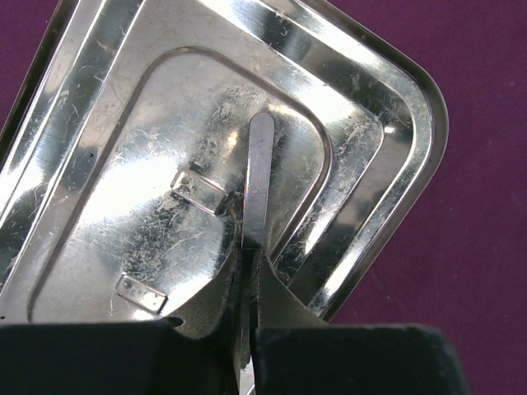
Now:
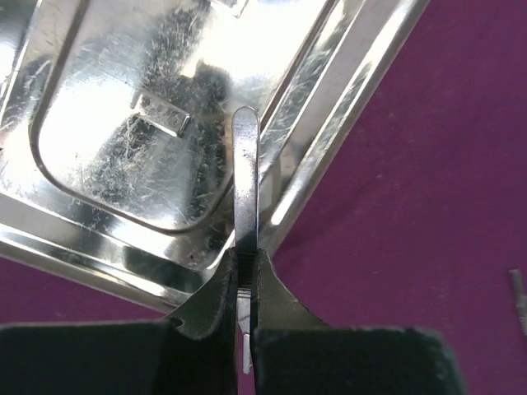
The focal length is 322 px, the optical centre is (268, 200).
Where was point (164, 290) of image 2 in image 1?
out of view
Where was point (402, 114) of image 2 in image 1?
[399, 295]
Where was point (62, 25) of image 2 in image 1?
[58, 226]
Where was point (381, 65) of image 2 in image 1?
[370, 249]
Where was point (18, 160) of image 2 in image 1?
hidden
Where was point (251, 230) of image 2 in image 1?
moved
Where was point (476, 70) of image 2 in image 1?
[488, 248]
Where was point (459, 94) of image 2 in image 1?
[470, 273]
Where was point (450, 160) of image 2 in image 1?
[465, 342]
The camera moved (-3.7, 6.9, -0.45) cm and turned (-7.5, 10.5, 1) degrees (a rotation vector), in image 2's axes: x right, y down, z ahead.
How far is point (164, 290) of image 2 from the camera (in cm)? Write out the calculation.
Same point in image 1: out of view, so can't triangulate
Estimated depth ~ 17.7 cm
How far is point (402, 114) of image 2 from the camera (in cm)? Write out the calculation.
Same point in image 1: (399, 295)
Lens distortion: small
With the camera's turn undone = (399, 295) rotated by (7.5, -10.5, -1) degrees = (333, 245)
Shift in y = 245 - 114 = 131 px
Pixels from centre = 245 - 200 = 45 px
Depth = (focal length * move down - pixels from centre * move ahead) / shift = (322 * 6.9 - 45 * (-0.45)) / 131 = (2221.8 - (-20.25)) / 131 = 2242.05 / 131 = 17.1 cm
